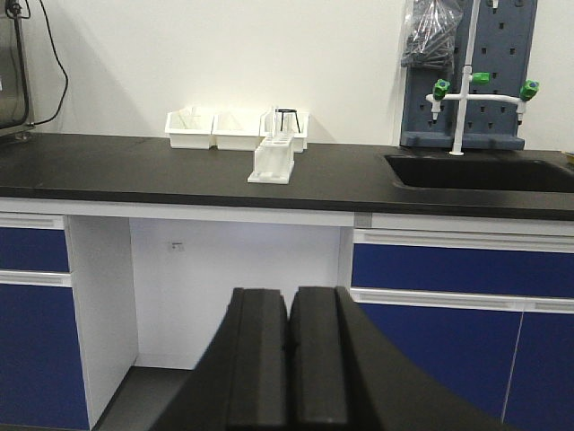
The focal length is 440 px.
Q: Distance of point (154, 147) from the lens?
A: 150.6 cm
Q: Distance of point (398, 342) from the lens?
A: 104.4 cm
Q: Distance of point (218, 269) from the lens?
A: 139.8 cm
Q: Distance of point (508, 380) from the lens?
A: 105.8 cm
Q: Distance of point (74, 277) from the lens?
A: 108.1 cm
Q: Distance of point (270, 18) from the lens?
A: 155.7 cm
